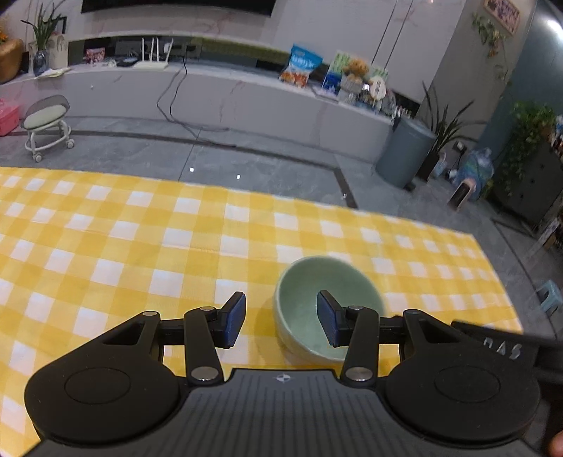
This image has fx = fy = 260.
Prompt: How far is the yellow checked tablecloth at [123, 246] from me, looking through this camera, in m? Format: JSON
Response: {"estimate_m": 0.232}

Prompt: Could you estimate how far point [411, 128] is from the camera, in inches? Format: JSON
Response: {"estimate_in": 47.5}

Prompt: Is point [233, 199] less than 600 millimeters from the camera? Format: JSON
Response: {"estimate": true}

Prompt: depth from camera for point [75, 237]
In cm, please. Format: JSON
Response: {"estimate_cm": 21.8}

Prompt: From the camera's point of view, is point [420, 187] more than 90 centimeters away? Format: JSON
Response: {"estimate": true}

